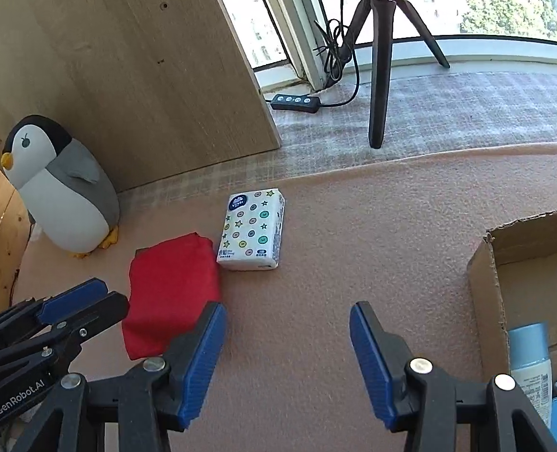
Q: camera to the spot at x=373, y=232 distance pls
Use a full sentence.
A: The camera sees the spot at x=373, y=232 at a depth of 25.3 centimetres.
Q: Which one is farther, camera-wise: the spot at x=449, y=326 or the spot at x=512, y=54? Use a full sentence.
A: Between the spot at x=449, y=326 and the spot at x=512, y=54, the object deeper in the scene is the spot at x=512, y=54.
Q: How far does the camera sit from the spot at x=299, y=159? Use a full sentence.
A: The image puts the spot at x=299, y=159 at a depth of 32.4 centimetres.
